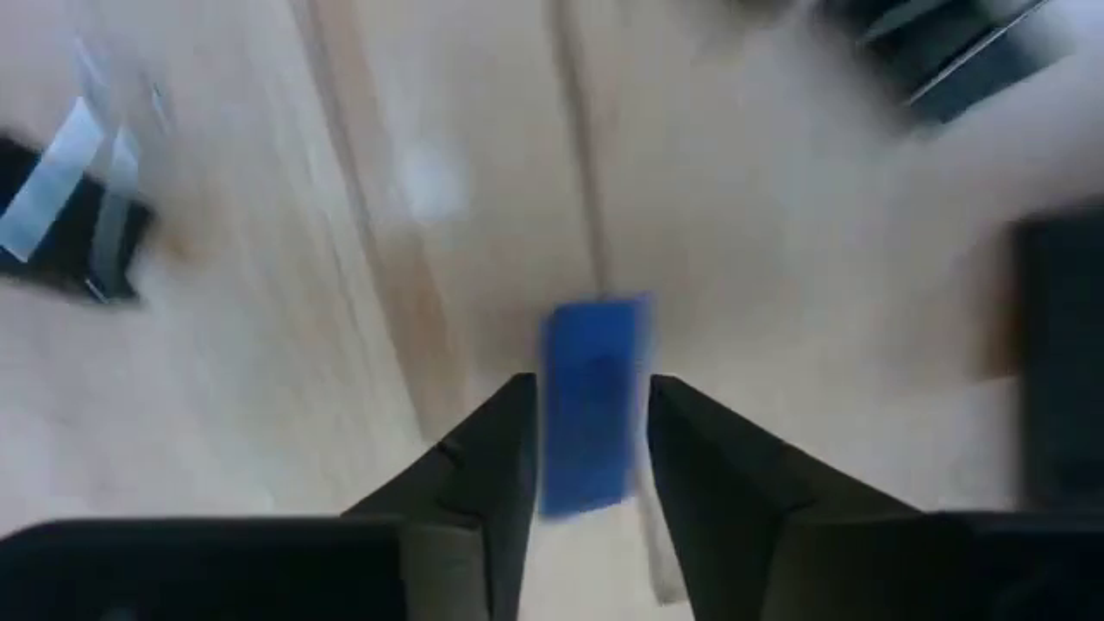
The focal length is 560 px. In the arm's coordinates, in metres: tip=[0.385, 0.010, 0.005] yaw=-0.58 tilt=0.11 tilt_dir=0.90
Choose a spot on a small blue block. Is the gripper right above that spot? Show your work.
Small blue block: at (594, 401)
Spot straight below the gripper: (601, 391)
Gap right in the picture ≈ -0.001 m
Gap up in the picture ≈ -0.002 m
Picture right, in the arm's axes = (cos(yaw), sin(yaw)) = (cos(-0.58), sin(-0.58)) = (0.836, -0.548)
Picture up, in the arm's axes = (-sin(yaw), cos(yaw)) = (0.548, 0.836)
Move = gap right · picture right + gap up · picture up = -0.001 · (0.836, -0.548) + (-0.002) · (0.548, 0.836) = (-0.002, -0.001) m
Goal = tip + move = (0.385, 0.010) + (-0.002, -0.001) = (0.383, 0.009) m
Distance to move = √((-0.002)² + (-0.001)²) = 0.002 m
Lined up (within 0.02 m)? 0.002 < 0.02, so yes
